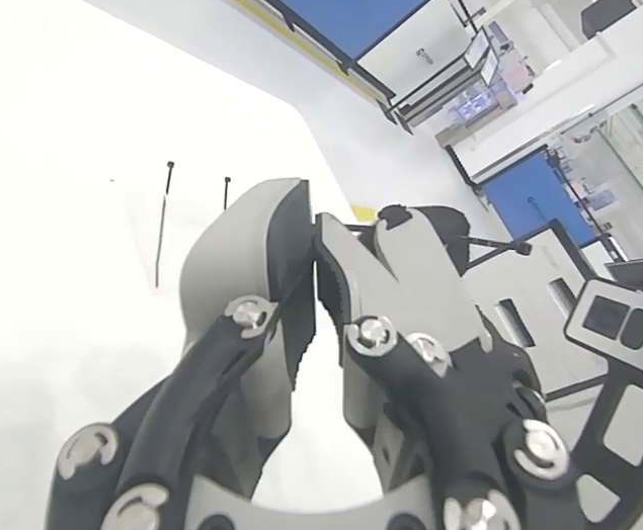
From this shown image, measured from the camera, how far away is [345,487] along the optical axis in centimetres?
41.6

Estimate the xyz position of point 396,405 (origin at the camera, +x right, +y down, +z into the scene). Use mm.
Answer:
(13, 23, 86)

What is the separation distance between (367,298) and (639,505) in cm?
17.6

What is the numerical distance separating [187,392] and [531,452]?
0.054m

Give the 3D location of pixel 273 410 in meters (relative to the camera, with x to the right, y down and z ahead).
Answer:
(-0.010, 0.029, 0.102)

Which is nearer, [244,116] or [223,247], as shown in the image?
[223,247]

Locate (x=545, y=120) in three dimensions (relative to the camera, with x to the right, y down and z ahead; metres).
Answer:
(1.412, -0.940, 2.790)

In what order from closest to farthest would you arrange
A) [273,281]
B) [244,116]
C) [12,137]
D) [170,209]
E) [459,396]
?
[459,396] < [273,281] < [12,137] < [170,209] < [244,116]

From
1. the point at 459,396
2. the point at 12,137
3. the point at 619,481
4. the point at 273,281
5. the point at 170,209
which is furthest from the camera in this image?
the point at 170,209

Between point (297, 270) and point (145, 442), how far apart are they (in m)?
0.057

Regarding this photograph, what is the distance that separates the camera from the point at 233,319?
0.095 m

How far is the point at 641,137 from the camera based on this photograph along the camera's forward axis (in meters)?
3.687

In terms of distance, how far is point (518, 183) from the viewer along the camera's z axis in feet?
10.677

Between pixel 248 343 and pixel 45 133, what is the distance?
302mm

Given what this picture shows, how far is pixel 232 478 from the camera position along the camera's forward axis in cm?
9.1

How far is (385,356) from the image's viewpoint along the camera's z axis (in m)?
0.088

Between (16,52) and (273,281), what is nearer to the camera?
(273,281)

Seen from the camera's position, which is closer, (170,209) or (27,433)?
(27,433)

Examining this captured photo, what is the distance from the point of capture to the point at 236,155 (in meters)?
0.506

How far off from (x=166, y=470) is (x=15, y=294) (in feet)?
0.783

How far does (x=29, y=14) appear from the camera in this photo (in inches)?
12.81

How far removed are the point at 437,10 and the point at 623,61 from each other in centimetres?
111.3

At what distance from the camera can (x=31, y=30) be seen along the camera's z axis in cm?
32.2
